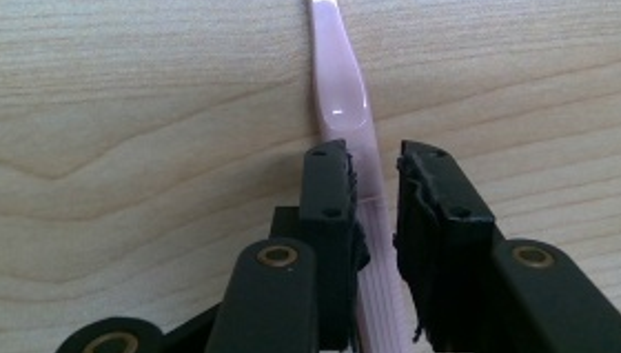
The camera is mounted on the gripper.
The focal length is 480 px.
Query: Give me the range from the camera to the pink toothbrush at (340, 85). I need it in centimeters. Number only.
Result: 11.3
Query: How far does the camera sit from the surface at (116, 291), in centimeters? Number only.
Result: 11.5
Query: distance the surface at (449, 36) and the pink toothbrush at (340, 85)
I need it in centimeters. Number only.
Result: 3.0
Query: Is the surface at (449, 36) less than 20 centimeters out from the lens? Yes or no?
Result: Yes.
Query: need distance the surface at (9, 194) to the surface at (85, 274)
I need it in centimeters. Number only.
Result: 2.4
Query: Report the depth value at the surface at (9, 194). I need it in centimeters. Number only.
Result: 10.8
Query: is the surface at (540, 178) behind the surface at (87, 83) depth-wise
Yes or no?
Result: Yes.
